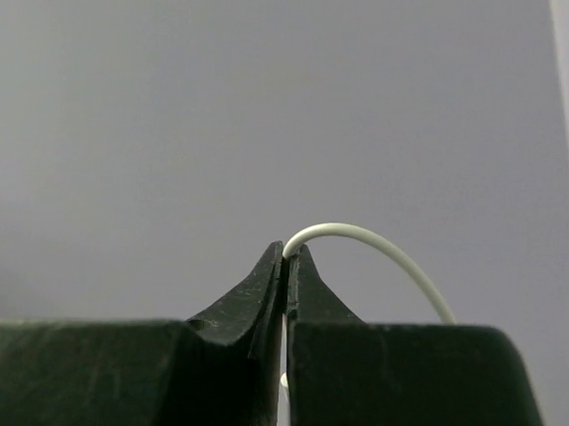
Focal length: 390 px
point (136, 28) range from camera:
59.0 centimetres
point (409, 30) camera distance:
56.6 centimetres
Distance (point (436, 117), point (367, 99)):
11.0 centimetres
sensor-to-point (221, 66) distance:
59.2 centimetres
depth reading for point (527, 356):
68.3 centimetres
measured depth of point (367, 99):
59.0 centimetres
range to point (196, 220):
64.9 centimetres
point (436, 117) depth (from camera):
58.9 centimetres
